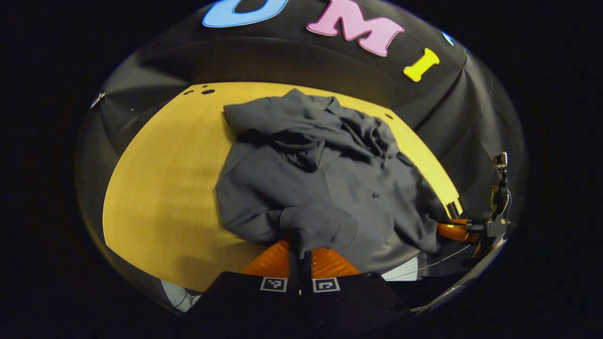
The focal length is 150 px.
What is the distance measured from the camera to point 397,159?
0.36 meters

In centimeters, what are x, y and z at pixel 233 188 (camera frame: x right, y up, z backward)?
(-9.6, -2.4, -20.1)

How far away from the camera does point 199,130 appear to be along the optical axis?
0.894 feet

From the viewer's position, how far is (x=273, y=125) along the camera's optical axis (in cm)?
24.0

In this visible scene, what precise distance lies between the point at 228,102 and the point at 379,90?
687 millimetres

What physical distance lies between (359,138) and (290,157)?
167 mm

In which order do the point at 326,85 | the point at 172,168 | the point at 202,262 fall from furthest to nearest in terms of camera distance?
the point at 326,85 > the point at 172,168 > the point at 202,262

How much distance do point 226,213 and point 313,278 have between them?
151 millimetres

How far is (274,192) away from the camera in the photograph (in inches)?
7.98

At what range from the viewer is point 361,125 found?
1.010ft

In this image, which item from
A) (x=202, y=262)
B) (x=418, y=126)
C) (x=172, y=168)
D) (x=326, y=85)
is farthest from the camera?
(x=418, y=126)

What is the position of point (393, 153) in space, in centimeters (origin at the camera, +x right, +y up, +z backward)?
(25.5, 6.1, -35.6)

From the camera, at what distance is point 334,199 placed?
0.740 feet

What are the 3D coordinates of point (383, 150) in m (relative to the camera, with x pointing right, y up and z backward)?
(0.185, 0.057, -0.298)

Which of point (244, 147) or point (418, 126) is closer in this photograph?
point (244, 147)

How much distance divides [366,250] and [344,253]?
4.2 centimetres

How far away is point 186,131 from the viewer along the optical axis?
0.865 ft

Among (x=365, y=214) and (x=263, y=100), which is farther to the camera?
(x=263, y=100)

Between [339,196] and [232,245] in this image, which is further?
[339,196]

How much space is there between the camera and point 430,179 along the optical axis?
1.236 ft

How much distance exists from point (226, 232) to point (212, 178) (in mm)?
100

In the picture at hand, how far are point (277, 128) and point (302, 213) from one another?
15.5 centimetres

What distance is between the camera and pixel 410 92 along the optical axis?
1.816ft
